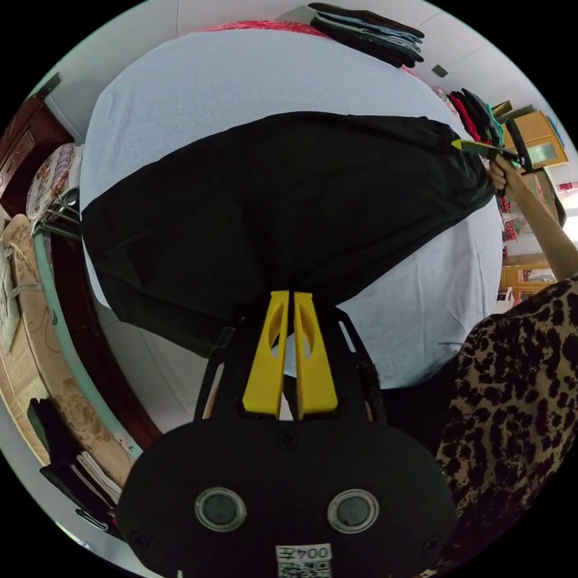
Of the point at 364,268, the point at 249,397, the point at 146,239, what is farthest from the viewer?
the point at 364,268

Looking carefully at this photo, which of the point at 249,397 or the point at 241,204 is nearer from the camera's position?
the point at 249,397

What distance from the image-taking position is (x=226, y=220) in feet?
0.495

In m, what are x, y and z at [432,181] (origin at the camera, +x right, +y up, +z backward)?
(0.248, 0.189, -0.226)

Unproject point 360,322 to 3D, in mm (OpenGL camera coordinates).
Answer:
(81, -37, -194)

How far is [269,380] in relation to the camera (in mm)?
67

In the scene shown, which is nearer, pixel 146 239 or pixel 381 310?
pixel 146 239

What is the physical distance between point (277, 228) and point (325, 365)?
0.129m

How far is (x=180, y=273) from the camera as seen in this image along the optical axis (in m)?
0.143

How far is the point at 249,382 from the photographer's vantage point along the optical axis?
0.215ft

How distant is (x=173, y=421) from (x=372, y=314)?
1307 millimetres

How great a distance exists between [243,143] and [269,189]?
2.60 inches

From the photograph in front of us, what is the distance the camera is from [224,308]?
15.6cm

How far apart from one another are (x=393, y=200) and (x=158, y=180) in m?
0.271

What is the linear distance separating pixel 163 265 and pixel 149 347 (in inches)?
38.98

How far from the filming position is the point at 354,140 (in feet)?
0.611

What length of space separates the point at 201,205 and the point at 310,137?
14.7 centimetres

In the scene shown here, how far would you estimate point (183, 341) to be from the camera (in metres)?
0.162

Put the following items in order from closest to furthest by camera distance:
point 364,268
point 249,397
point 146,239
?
1. point 249,397
2. point 146,239
3. point 364,268

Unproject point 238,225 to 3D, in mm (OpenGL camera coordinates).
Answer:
(-45, 57, -154)

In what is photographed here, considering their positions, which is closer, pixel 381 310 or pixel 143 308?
pixel 143 308

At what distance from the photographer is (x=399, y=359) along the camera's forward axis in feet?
0.693

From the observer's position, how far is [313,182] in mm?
170
